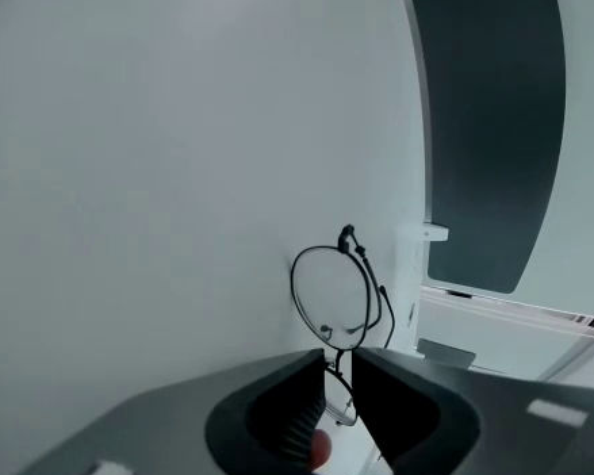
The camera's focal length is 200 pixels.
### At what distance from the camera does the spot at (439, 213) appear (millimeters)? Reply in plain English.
The picture puts the spot at (439, 213) at a depth of 376 millimetres.

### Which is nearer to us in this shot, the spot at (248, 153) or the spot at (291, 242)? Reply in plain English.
For the spot at (248, 153) versus the spot at (291, 242), closer to the camera is the spot at (248, 153).

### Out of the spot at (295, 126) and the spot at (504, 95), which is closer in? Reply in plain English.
In this photo, of the spot at (295, 126) and the spot at (504, 95), the one closer to the camera is the spot at (295, 126).

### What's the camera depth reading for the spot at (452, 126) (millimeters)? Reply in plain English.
From the viewpoint of this photo, the spot at (452, 126) is 276 millimetres away.

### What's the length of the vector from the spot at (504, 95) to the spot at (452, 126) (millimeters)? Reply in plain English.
The direct distance between the spot at (504, 95) and the spot at (452, 126) works out to 106 millimetres.

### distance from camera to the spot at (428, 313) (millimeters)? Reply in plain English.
From the viewpoint of this photo, the spot at (428, 313) is 885 millimetres away.

